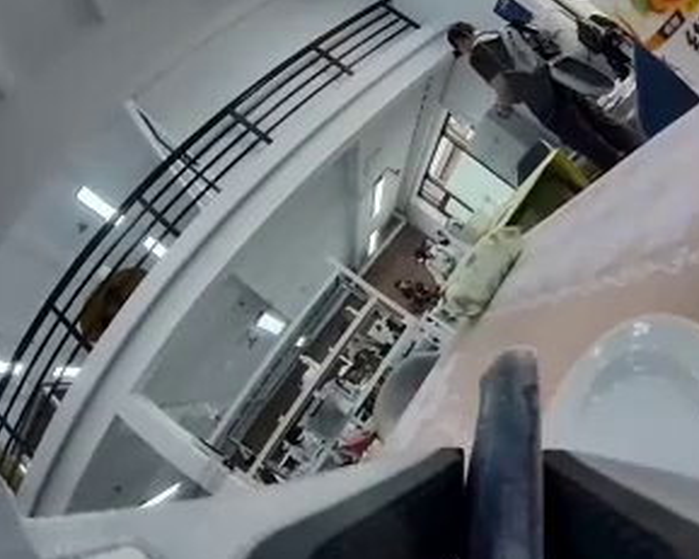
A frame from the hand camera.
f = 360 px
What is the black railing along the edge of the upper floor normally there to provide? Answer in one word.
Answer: Safety
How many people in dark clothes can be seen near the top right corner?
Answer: One person
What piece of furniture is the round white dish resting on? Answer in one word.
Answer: Table
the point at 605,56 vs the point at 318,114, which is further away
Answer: the point at 318,114
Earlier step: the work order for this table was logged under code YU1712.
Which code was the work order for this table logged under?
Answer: The work order was logged under code YU1712.
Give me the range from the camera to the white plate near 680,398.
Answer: 0.1 meters
